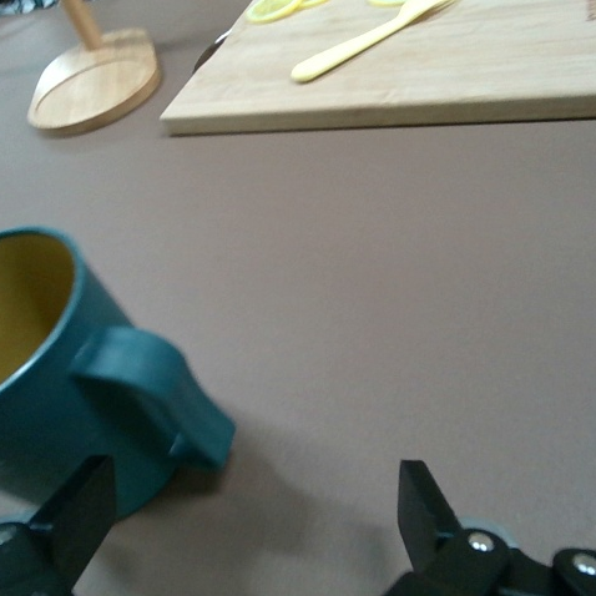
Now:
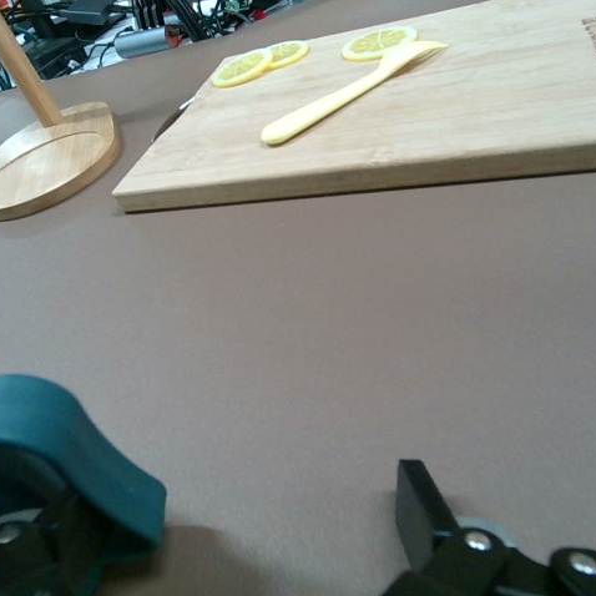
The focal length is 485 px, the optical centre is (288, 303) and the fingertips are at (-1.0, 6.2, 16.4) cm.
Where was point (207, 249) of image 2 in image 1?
[243, 170]
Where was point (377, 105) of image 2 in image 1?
[393, 51]
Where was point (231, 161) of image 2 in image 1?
[264, 94]
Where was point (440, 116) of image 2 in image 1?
[446, 65]
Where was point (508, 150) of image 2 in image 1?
[496, 98]
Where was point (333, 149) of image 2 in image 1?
[353, 88]
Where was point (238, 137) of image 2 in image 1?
[271, 73]
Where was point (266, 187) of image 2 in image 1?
[294, 119]
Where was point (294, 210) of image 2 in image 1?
[317, 140]
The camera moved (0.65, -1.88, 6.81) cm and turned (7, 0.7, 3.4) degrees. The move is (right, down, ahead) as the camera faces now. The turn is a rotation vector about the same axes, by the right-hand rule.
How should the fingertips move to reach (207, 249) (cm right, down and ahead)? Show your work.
Match in image 1: (243, 170)
Lens distortion: small
With the camera's turn undone = (243, 170) rotated by (-7, -0.7, -3.4) degrees = (232, 235)
Parallax in x = 232 - 207 = 25 px
Pixels from centre = 232 - 288 = -56 px
Depth = (focal length * move right - pixels from centre * move ahead) / parallax = (485 * 0.65 - (-56) * 6.81) / 25 = (315.25 - (-381.36)) / 25 = 696.61 / 25 = 27.9 cm
Right of the camera = (x - centre x) * depth / focal length = (207 - 288) * 27.9 / 485 = -4.7 cm
Down from the camera = (y - centre y) * depth / focal length = (249 - 303) * 27.9 / 485 = -3.1 cm
Offset = (right, down, depth) - fingertips = (-4.7, -3.1, 27.9) - (-1.0, 6.2, 16.4) = (-3.7, -9.3, 11.5) cm
Between the fingers? no
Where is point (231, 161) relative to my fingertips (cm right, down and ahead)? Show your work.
Match in image 1: (264, 94)
Lens distortion: small
With the camera's turn undone = (264, 94) rotated by (-7, -0.7, -3.4) degrees = (249, 163)
Parallax in x = 249 - 231 = 18 px
Pixels from centre = 249 - 288 = -39 px
Depth = (focal length * move right - pixels from centre * move ahead) / parallax = (485 * 0.65 - (-39) * 6.81) / 18 = (315.25 - (-265.59)) / 18 = 580.84 / 18 = 32.3 cm
Right of the camera = (x - centre x) * depth / focal length = (231 - 288) * 32.3 / 485 = -3.8 cm
Down from the camera = (y - centre y) * depth / focal length = (161 - 303) * 32.3 / 485 = -9.5 cm
Offset = (right, down, depth) - fingertips = (-3.8, -9.5, 32.3) - (-1.0, 6.2, 16.4) = (-2.8, -15.7, 15.9) cm
Between the fingers? no
